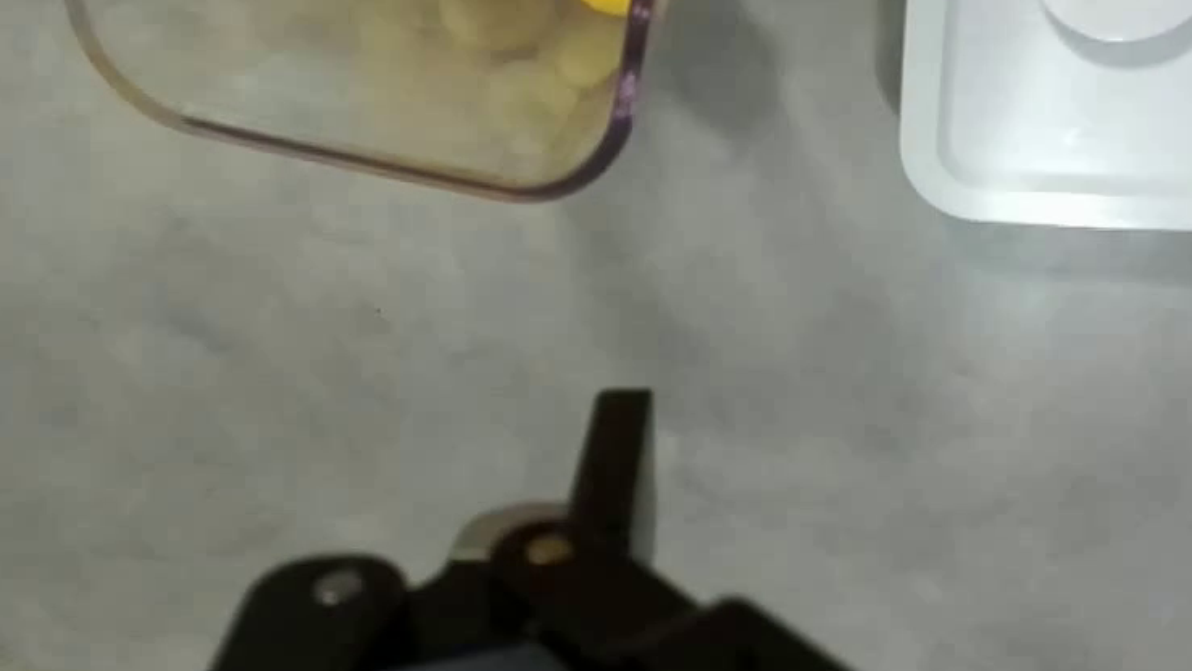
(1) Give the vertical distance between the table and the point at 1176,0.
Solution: approximately 0.0 cm
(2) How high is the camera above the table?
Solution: approximately 34.2 cm
